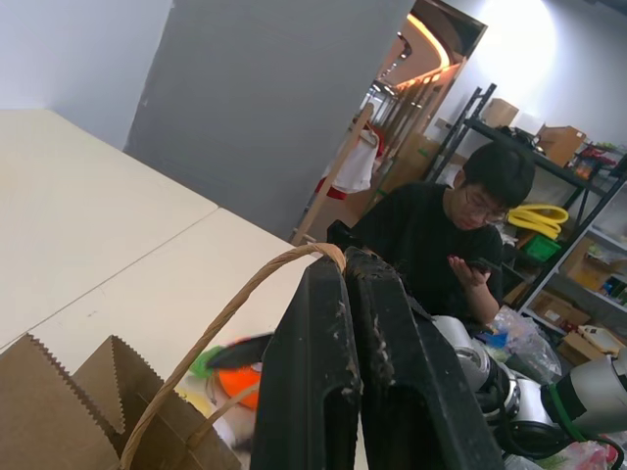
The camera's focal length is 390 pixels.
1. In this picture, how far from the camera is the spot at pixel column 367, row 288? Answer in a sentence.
I'd say 7.4cm.
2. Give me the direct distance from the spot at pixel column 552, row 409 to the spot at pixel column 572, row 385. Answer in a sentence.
They're about 3.1cm apart.
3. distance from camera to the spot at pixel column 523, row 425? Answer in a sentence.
It's roughly 36.4cm from the lens.
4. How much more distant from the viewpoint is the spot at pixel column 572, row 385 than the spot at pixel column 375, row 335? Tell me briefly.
Estimated 30.8cm.
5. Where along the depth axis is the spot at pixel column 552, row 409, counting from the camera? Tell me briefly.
37.3cm.
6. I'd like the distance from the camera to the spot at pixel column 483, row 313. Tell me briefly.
Close to 98.2cm.
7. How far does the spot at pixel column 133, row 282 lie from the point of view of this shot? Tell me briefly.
Looks like 45.2cm.
